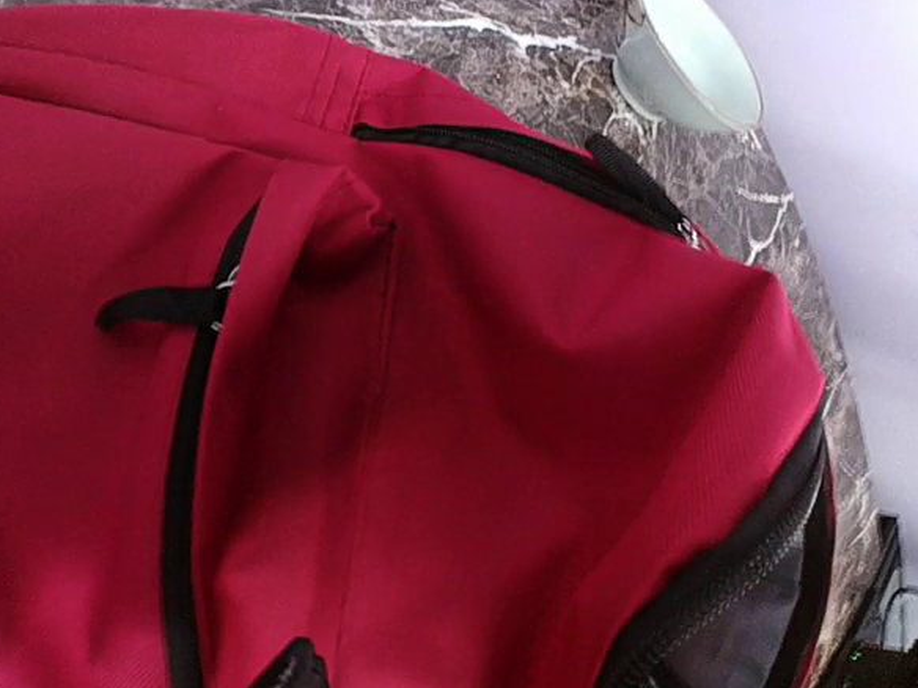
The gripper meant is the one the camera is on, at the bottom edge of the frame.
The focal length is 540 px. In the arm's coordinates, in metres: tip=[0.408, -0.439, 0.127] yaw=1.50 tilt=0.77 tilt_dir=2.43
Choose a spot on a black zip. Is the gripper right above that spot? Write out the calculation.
Black zip: at (727, 570)
Spot straight below the gripper: (353, 594)
Gap right in the picture ≈ 0.033 m
Gap up in the picture ≈ 0.017 m
Picture right, in the arm's axes = (cos(yaw), sin(yaw)) = (cos(1.50), sin(1.50)) = (0.071, 0.997)
Picture up, in the arm's axes = (-sin(yaw), cos(yaw)) = (-0.997, 0.071)
Move = gap right · picture right + gap up · picture up = 0.033 · (0.071, 0.997) + 0.017 · (-0.997, 0.071) = (-0.015, 0.034) m
Goal = tip + move = (0.408, -0.439) + (-0.015, 0.034) = (0.393, -0.405) m
Length of the move = √((-0.015)² + 0.034²) = 0.037 m
Lined up (within 0.02 m)? 0.037 ≥ 0.02, so no
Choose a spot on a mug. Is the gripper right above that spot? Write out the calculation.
Mug: at (657, 71)
Spot straight below the gripper: (353, 594)
Gap right in the picture ≈ 0.160 m
Gap up in the picture ≈ 0.248 m
Picture right, in the arm's axes = (cos(yaw), sin(yaw)) = (cos(1.50), sin(1.50)) = (0.071, 0.997)
Picture up, in the arm's axes = (-sin(yaw), cos(yaw)) = (-0.997, 0.071)
Move = gap right · picture right + gap up · picture up = 0.160 · (0.071, 0.997) + 0.248 · (-0.997, 0.071) = (-0.236, 0.177) m
Goal = tip + move = (0.408, -0.439) + (-0.236, 0.177) = (0.172, -0.262) m
Length of the move = √((-0.236)² + 0.177²) = 0.295 m
Lined up (within 0.02 m)? 0.295 ≥ 0.02, so no
